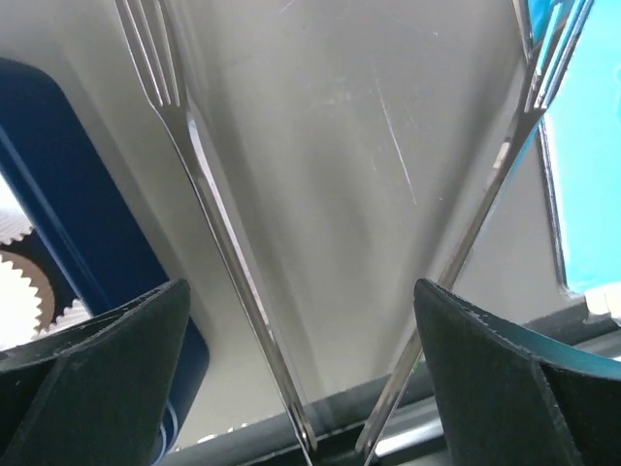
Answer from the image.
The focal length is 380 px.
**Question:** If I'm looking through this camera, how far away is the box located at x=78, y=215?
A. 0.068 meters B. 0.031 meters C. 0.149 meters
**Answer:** C

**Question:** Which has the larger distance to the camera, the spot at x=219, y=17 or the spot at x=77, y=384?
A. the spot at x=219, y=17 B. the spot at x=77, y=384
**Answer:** A

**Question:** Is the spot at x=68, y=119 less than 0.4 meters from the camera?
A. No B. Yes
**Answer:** B

